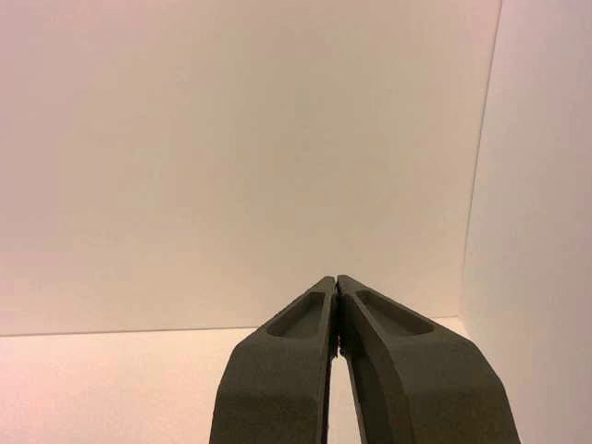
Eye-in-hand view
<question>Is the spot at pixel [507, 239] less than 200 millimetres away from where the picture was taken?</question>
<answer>no</answer>
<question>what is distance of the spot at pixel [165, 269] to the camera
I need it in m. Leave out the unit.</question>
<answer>0.635</answer>
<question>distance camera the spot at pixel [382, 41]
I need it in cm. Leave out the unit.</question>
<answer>49.3</answer>
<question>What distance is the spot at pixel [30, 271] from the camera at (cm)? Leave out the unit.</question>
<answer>64.3</answer>
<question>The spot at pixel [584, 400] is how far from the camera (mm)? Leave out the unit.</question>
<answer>379</answer>
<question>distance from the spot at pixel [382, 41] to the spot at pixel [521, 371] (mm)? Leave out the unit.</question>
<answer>448</answer>
